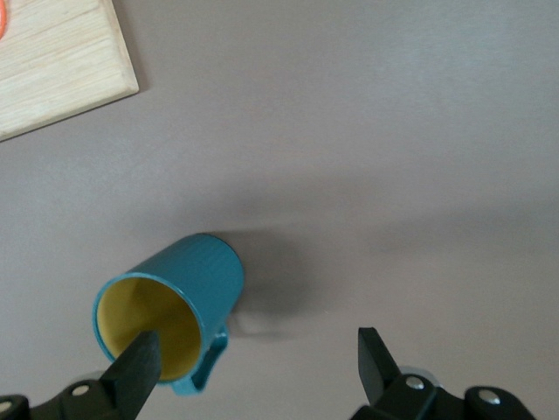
### how far in front of the tool tip is the cup, along the approach
Roughly is fine.
4 cm more.

### lateral offset of the cup from the gripper fingers? Roughly is fine.
My estimate is 5 cm left.

